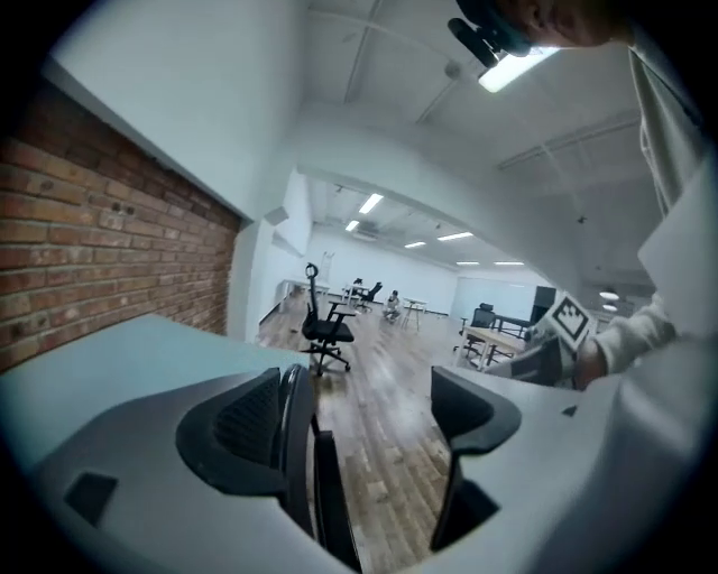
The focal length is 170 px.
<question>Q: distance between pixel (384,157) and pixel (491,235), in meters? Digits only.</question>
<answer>2.1</answer>
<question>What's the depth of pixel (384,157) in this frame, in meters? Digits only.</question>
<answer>1.7</answer>
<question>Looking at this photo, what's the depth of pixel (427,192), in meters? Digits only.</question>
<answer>1.9</answer>
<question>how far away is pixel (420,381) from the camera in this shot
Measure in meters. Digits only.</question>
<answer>2.0</answer>
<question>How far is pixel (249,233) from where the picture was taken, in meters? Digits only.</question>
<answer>1.4</answer>
